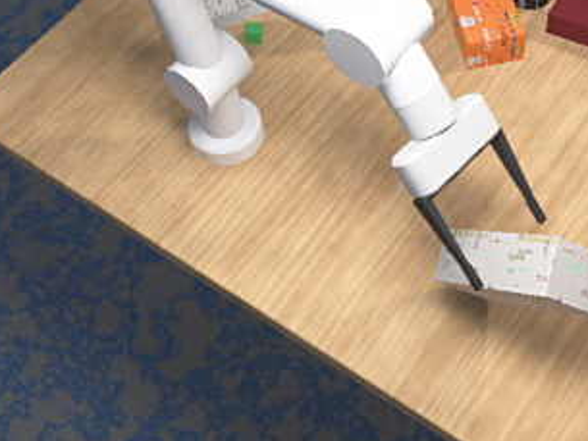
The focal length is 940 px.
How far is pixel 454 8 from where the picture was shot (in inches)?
50.28

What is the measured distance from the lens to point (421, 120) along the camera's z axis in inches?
35.54

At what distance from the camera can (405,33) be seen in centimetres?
86.9

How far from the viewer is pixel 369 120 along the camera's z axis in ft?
4.10

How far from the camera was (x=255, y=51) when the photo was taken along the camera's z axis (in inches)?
52.77

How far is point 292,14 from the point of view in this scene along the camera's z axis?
0.90 m

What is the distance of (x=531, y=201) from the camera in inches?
39.02

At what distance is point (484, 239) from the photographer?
99.0cm

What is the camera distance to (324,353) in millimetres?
1088
